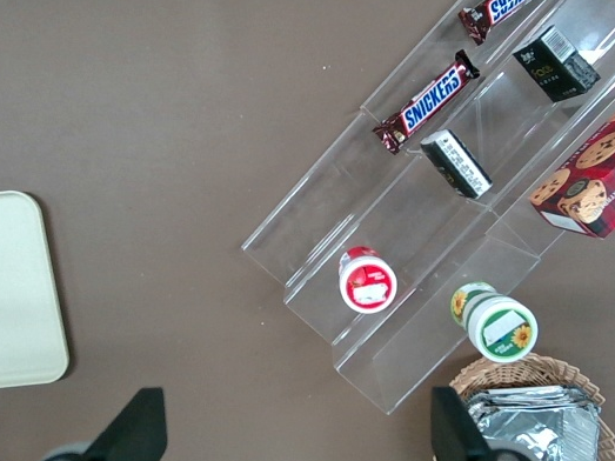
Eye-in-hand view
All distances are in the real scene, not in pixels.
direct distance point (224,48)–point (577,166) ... 40.9 centimeters.
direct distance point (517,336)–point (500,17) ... 33.9 centimeters.
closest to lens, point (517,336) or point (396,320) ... Point (517,336).
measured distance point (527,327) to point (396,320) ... 20.6 centimeters.
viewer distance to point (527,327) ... 35.6 centimeters.
